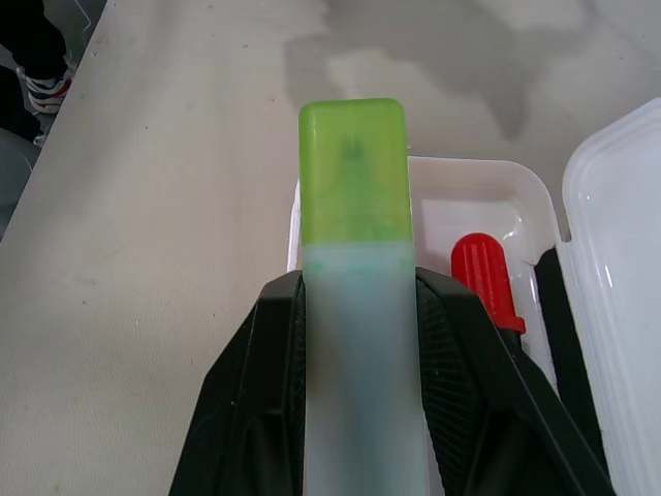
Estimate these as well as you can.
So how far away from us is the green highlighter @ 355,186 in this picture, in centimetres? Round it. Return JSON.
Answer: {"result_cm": 9}
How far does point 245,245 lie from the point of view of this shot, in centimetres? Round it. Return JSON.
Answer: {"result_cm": 16}
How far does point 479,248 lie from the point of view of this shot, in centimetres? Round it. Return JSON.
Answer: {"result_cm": 15}
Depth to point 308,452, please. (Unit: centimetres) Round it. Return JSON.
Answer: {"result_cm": 8}
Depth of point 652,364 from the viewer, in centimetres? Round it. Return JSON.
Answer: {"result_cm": 12}
